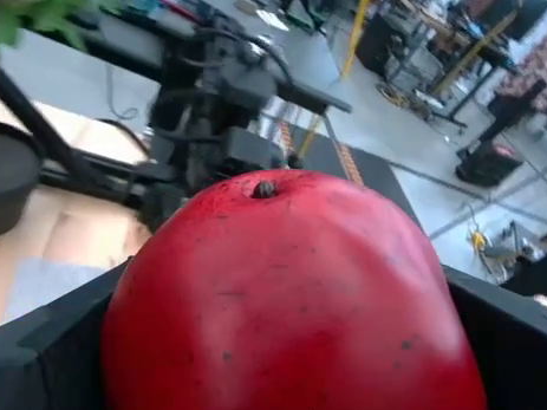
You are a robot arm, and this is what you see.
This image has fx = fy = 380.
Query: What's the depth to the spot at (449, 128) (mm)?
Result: 4342 millimeters.
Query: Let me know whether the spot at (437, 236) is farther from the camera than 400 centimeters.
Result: No.
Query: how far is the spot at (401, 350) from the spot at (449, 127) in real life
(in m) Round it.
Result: 4.78 meters.
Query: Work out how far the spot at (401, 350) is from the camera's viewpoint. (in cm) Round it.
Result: 6 centimeters.
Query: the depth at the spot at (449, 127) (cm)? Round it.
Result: 435 centimeters.
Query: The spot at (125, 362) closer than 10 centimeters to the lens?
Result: Yes.
